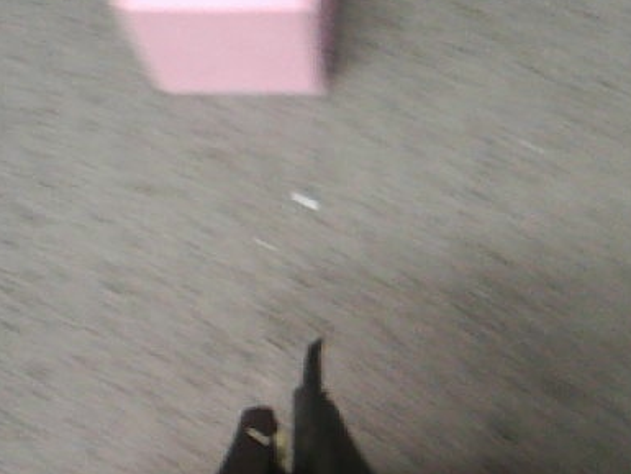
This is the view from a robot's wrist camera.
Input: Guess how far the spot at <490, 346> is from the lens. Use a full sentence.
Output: The distance between the lens and the spot at <490, 346> is 27.9 cm.
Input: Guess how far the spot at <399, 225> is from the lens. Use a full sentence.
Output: The distance between the lens and the spot at <399, 225> is 29.5 cm.
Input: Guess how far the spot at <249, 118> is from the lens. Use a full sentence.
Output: The distance between the lens and the spot at <249, 118> is 31.3 cm.
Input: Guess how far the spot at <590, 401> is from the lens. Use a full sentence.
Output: The distance between the lens and the spot at <590, 401> is 27.2 cm.
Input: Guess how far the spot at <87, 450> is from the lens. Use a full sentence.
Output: The distance between the lens and the spot at <87, 450> is 27.7 cm.
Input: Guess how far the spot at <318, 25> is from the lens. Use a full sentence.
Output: The distance between the lens and the spot at <318, 25> is 27.8 cm.
